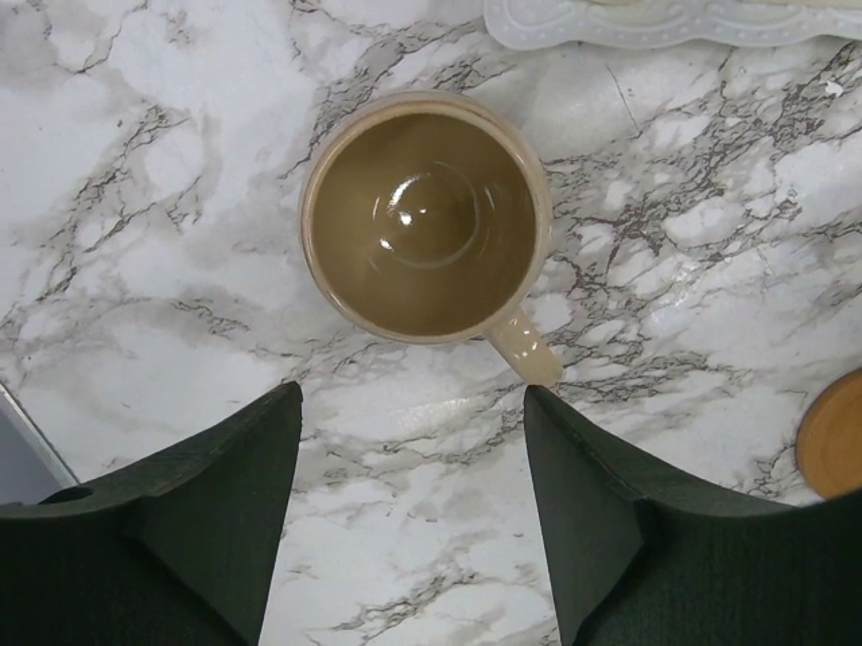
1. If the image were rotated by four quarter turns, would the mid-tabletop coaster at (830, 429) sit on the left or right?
Right.
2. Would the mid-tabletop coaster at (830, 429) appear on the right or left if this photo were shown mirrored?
Left.
